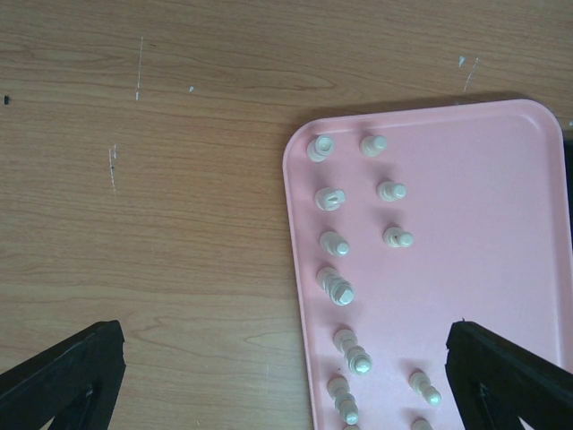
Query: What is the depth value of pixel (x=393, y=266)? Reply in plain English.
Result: By my estimate, pixel (x=393, y=266) is 27.6 centimetres from the camera.
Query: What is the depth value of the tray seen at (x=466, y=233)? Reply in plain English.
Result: By my estimate, the tray seen at (x=466, y=233) is 27.9 centimetres from the camera.
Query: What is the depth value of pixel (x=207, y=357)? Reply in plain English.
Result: By my estimate, pixel (x=207, y=357) is 26.9 centimetres from the camera.
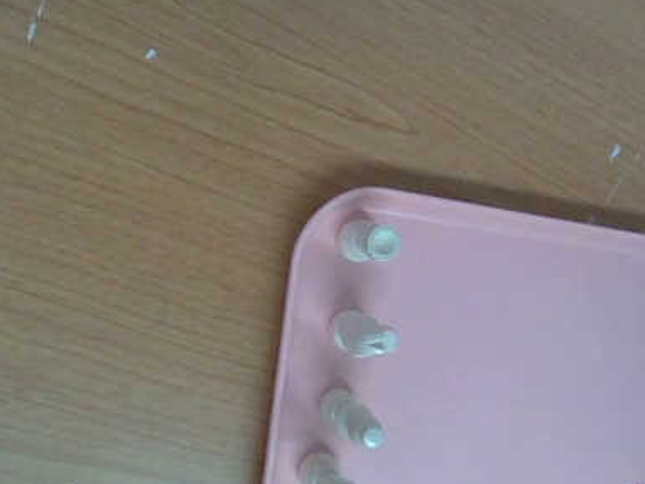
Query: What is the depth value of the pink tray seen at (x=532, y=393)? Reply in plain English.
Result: By my estimate, the pink tray seen at (x=532, y=393) is 30.0 centimetres from the camera.
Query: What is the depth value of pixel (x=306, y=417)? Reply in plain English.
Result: By my estimate, pixel (x=306, y=417) is 26.7 centimetres from the camera.
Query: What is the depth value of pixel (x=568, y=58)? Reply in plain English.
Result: By my estimate, pixel (x=568, y=58) is 30.2 centimetres from the camera.
